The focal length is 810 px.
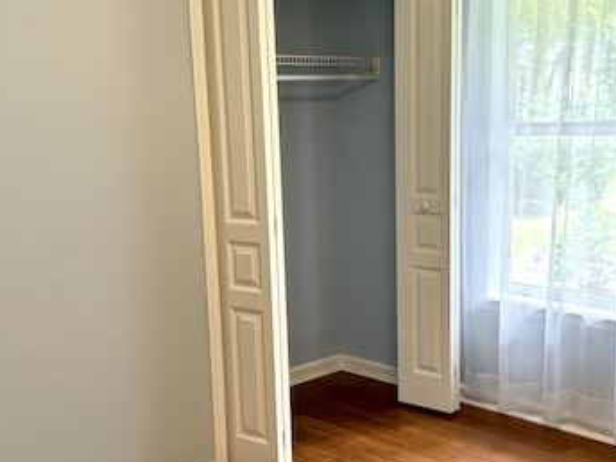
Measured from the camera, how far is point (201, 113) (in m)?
3.16

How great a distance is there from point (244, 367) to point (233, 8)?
1400 millimetres

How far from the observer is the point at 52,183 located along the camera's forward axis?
2800mm

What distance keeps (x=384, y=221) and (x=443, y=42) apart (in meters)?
1.11

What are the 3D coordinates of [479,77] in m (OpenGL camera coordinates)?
(0.82, 0.73, -3.89)

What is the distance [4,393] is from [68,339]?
277 mm

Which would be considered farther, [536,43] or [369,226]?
[369,226]

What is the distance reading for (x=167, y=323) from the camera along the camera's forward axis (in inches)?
124

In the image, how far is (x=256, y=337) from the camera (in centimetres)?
324

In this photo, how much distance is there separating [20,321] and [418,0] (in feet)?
7.57

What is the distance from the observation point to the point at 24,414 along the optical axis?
278cm

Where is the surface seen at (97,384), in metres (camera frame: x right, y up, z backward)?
(-0.76, -0.56, -2.97)

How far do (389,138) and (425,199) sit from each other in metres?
0.58

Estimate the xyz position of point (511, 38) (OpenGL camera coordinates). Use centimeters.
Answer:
(93, 87, -373)

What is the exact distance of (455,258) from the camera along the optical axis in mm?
3915

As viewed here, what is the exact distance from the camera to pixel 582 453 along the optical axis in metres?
3.49

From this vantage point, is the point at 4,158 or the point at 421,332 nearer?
the point at 4,158

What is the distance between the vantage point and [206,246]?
3.22 meters

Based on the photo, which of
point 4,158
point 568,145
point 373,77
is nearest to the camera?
point 4,158

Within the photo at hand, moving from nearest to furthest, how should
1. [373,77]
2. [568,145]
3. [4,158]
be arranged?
[4,158], [568,145], [373,77]

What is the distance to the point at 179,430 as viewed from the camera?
3.22m

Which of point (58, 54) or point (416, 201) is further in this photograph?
point (416, 201)

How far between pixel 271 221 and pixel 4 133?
0.99 m
